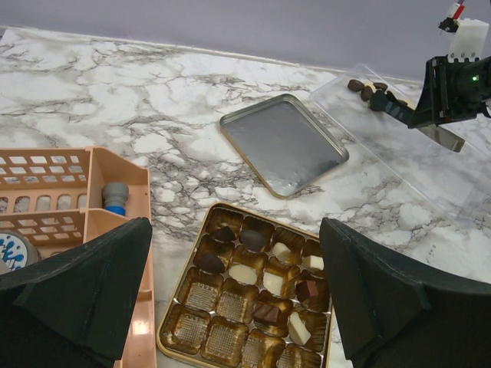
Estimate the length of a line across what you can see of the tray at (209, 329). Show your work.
Real span: about 17.9 cm
Opposite edges: (181, 273), (330, 329)
Span in the image = sqrt((330 - 181)^2 + (329 - 273)^2) = 159 px
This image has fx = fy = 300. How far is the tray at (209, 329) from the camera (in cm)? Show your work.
Distance = focal length * real span / span in the image = 300 * 17.9 / 159 = 33.8 cm
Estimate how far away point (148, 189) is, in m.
0.390
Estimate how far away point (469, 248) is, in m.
0.518
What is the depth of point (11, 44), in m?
0.521
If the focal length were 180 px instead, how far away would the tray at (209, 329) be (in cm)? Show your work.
Distance = focal length * real span / span in the image = 180 * 17.9 / 159 = 20.3 cm
